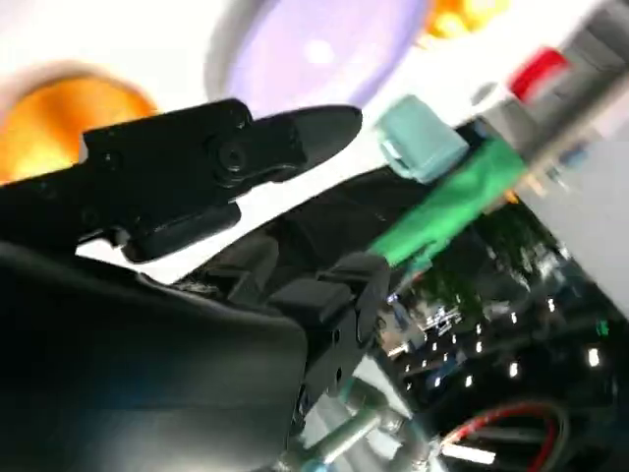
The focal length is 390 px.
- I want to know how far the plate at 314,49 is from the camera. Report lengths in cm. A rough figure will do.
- 31cm.
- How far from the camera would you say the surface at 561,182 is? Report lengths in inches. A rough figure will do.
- 90in.
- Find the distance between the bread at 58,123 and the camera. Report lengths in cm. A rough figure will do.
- 22cm.
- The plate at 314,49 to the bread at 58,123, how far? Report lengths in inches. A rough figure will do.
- 8in.
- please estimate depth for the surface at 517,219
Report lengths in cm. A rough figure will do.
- 379cm.
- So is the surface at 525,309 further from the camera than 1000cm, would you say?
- No.
